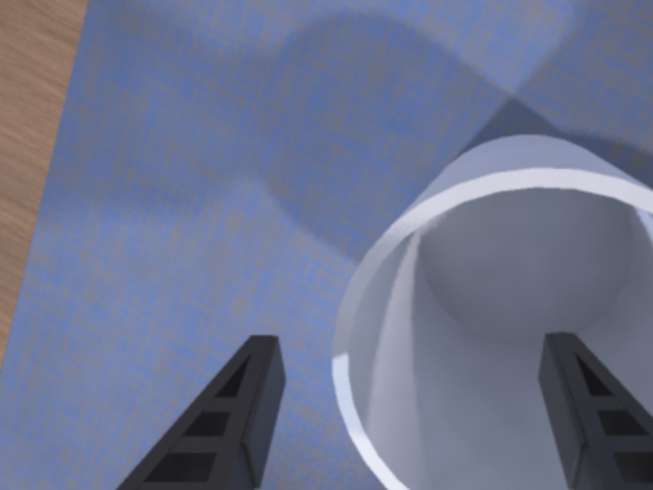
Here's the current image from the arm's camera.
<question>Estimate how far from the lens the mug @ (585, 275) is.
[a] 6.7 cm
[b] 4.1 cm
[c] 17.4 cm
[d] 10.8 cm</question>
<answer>c</answer>
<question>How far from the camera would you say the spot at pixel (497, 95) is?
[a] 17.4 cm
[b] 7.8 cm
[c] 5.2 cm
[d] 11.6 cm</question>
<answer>a</answer>
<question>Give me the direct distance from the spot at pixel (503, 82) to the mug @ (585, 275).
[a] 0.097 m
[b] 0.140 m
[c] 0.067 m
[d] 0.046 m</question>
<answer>c</answer>
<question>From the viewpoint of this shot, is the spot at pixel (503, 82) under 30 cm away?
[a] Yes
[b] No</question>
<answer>a</answer>
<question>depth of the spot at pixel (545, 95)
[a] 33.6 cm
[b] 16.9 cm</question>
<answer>b</answer>
